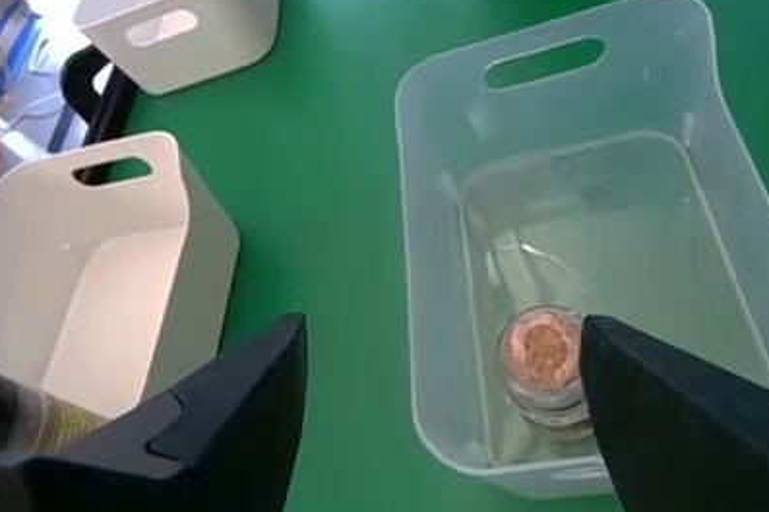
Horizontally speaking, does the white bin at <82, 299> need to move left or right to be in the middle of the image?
right

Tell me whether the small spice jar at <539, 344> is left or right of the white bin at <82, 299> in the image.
right

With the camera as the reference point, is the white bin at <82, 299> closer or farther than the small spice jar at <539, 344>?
farther

